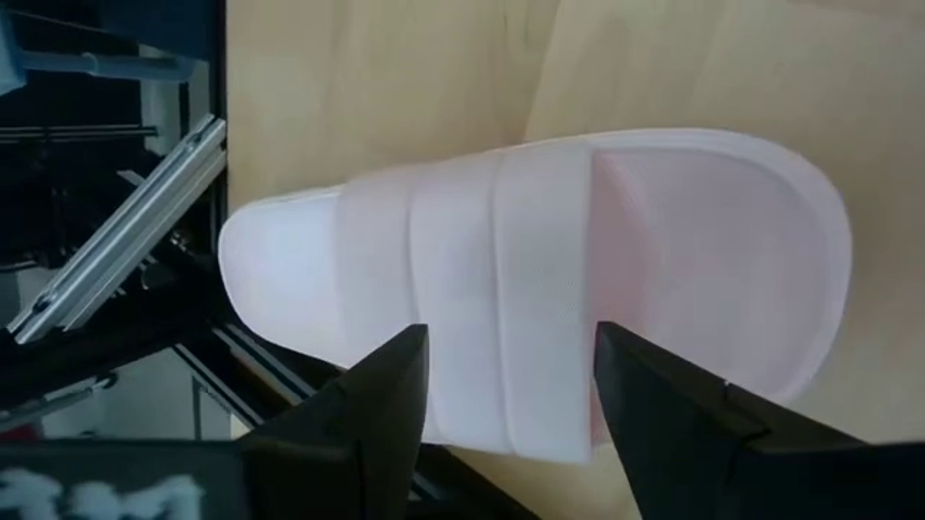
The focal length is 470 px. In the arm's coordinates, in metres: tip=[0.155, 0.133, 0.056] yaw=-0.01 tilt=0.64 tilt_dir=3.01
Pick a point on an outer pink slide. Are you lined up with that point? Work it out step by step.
Outer pink slide: at (667, 231)
Going straight down, the gripper lands at: (532, 326)
Error right in the picture ≈ 0.022 m
Error up in the picture ≈ 0.021 m
Picture right, in the arm's axes = (cos(yaw), sin(yaw)) = (cos(-0.01), sin(-0.01)) = (1.000, -0.010)
Picture up, in the arm's axes = (-sin(yaw), cos(yaw)) = (0.010, 1.000)
Move = error right * picture right + error up * picture up = 0.022 * (1.000, -0.010) + 0.021 * (0.010, 1.000) = (0.022, 0.021) m
Target = tip + move = (0.155, 0.133) + (0.022, 0.021) = (0.177, 0.154) m
Length of the move = sqrt(0.022^2 + 0.021^2) = 0.030 m
Lined up (within 0.02 m)? 0.030 >= 0.02, so no
